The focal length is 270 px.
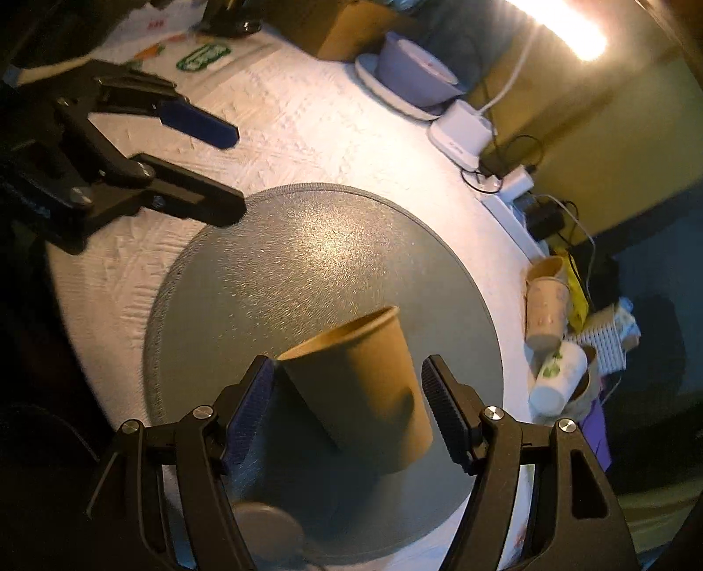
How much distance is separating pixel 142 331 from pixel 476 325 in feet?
0.939

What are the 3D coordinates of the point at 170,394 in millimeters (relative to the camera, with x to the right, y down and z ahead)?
(-112, 66, 129)

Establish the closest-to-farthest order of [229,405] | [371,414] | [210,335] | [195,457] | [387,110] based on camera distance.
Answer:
[195,457]
[229,405]
[371,414]
[210,335]
[387,110]

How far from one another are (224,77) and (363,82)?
0.650 feet

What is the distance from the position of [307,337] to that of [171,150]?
192mm

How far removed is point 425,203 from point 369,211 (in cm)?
8.0

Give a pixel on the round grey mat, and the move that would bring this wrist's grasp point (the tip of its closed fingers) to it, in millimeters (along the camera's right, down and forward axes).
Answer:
(307, 245), offset (-33, -68, 71)

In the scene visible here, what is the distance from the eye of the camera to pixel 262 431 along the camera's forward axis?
147mm

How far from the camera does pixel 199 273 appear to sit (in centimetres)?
15.9

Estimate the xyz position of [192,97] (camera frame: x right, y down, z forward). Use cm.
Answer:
(-15.9, -19.2, 18.5)

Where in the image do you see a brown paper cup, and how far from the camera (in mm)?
(360, 386), 110 mm

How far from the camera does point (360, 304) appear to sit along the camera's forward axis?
0.203 m

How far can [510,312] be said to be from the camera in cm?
29.0

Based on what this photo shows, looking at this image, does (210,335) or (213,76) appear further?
(213,76)

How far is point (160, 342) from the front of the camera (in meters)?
0.136

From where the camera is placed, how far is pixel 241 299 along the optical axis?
0.550ft

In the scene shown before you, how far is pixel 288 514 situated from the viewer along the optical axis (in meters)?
0.129

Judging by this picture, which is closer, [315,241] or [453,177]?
[315,241]

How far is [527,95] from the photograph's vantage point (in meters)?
0.278
